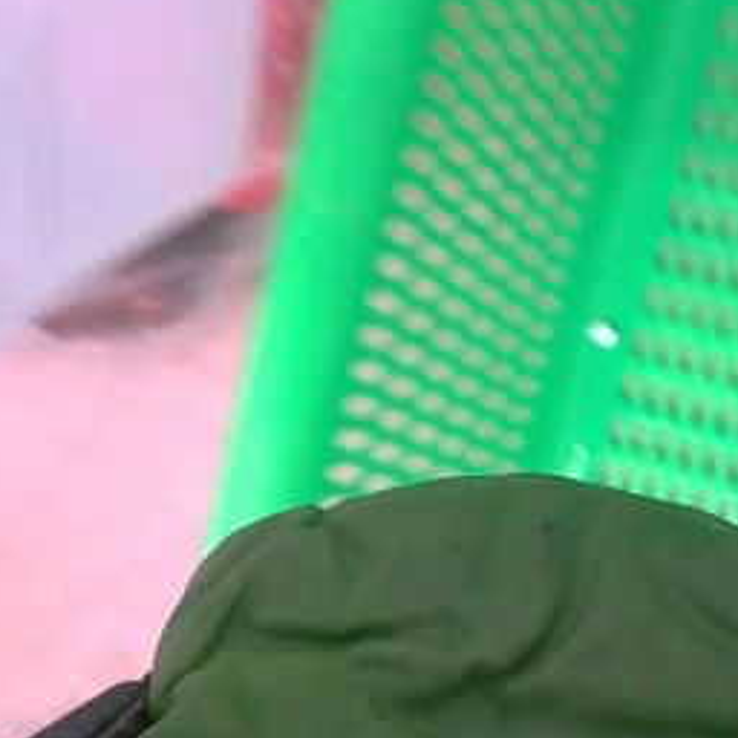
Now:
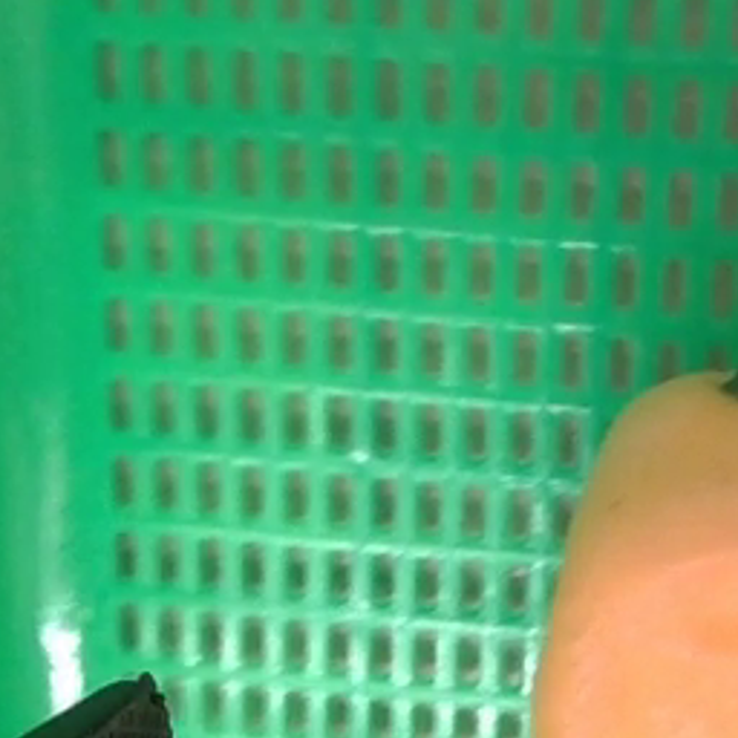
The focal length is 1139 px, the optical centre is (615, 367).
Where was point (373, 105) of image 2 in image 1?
out of view
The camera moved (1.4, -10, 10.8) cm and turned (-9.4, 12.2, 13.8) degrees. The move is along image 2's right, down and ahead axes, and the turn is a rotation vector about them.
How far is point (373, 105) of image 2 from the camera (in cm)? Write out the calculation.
Match in image 1: out of view, so can't triangulate
Estimated depth ≈ 15.3 cm
